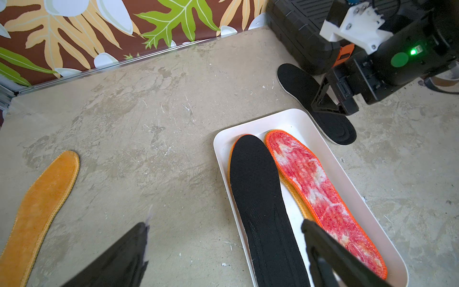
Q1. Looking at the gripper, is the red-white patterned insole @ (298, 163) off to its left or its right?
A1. right

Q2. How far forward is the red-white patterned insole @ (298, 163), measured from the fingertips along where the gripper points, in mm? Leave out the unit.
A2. 174

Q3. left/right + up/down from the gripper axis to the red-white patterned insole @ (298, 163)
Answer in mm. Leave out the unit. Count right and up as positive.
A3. (125, -74)

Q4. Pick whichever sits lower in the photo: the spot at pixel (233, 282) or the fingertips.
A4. the spot at pixel (233, 282)

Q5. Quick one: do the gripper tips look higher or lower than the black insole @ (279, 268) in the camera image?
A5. higher

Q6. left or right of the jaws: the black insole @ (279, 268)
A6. right

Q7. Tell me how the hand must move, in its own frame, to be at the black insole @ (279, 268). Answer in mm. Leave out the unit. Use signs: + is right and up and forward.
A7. (70, -153, 58)

